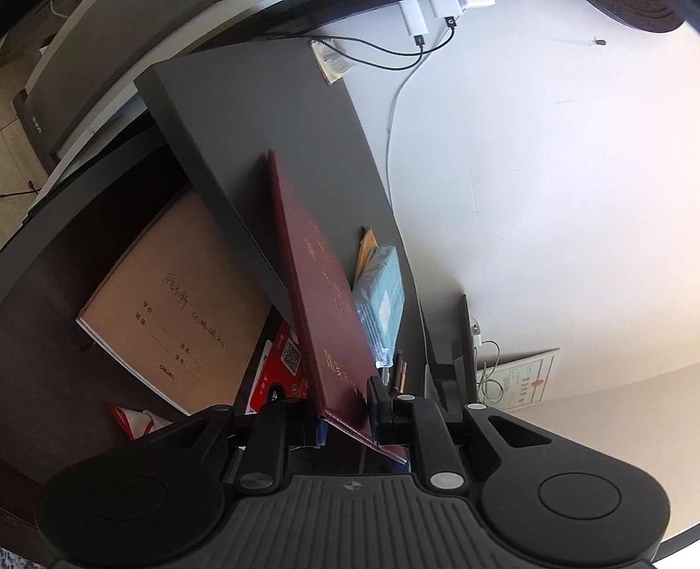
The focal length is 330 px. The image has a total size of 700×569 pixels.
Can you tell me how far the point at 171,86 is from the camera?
138 mm

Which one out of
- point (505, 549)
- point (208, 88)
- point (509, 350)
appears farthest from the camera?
point (509, 350)

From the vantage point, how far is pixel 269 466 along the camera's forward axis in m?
0.07

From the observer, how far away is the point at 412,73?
0.48 metres

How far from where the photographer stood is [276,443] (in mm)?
74

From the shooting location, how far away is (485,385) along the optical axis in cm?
114.7

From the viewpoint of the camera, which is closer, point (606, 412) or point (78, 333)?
point (78, 333)

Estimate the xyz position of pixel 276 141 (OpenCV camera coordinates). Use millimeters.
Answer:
(-69, -148, 256)

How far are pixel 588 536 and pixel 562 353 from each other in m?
1.23

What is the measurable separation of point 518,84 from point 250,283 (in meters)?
0.59

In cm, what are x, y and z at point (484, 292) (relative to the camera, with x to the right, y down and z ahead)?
(36.3, -4.3, 85.6)

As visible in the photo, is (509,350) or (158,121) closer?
(158,121)

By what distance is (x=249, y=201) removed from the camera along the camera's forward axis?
0.700ft

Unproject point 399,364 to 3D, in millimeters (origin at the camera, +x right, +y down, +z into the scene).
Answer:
(76, 94, 531)

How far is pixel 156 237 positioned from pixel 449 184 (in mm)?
586

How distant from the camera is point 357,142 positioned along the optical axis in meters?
0.52

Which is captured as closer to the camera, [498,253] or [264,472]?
[264,472]

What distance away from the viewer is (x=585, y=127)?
1.542 feet

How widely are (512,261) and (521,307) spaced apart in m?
0.18

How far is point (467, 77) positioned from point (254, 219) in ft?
1.71

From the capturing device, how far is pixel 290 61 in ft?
0.97

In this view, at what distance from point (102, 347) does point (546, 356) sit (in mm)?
1238

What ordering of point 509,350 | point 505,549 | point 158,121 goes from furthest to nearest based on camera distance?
point 509,350 → point 158,121 → point 505,549
